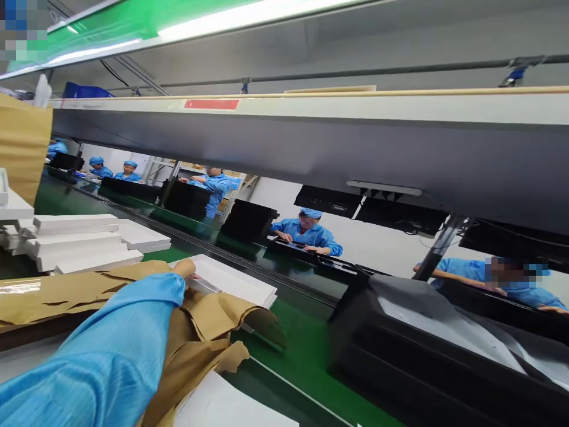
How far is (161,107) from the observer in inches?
17.93

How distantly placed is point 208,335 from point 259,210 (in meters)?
1.192

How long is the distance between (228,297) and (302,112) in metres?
0.567

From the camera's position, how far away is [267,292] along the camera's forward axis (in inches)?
21.97

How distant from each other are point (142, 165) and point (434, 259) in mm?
4741

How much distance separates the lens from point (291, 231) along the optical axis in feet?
5.403

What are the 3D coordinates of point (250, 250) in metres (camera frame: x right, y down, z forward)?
(-0.303, 0.435, 1.612)

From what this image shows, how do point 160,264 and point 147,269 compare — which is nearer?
point 147,269

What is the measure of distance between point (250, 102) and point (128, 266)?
1.949 ft

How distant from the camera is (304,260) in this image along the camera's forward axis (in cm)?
138.6

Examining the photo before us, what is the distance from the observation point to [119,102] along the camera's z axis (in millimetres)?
489

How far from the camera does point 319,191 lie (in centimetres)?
128.7

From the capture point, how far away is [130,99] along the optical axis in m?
0.479

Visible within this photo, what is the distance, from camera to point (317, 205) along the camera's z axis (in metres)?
1.266

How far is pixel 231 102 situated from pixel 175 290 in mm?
547

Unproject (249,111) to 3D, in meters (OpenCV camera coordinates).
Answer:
(-0.080, -0.311, 0.407)

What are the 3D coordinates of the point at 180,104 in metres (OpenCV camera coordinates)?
(-0.279, -0.399, 0.442)

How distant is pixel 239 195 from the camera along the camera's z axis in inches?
98.19

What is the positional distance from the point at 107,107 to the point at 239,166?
97.0 cm
